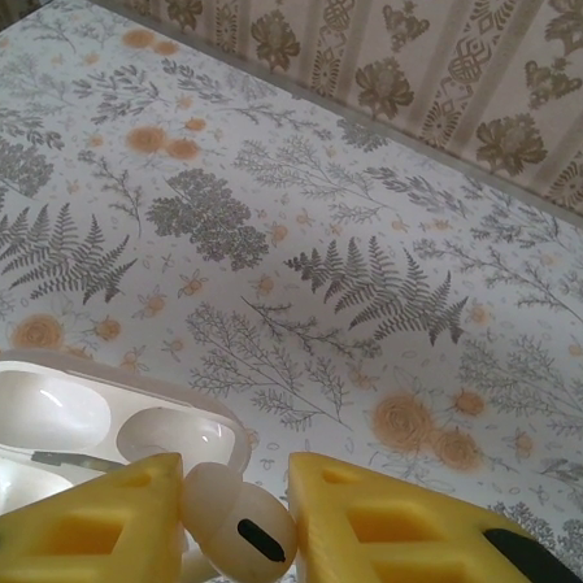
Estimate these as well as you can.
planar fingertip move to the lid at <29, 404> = 4 cm left; 1 cm up.
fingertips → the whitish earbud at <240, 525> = 1 cm.
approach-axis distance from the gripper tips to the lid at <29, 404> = 1 cm.
